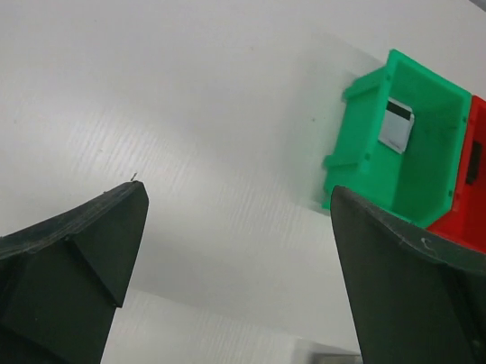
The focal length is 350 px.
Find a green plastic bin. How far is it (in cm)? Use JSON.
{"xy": [411, 183], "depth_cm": 42.1}
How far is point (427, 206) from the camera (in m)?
0.383
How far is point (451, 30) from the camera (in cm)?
50.9
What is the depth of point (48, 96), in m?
0.330
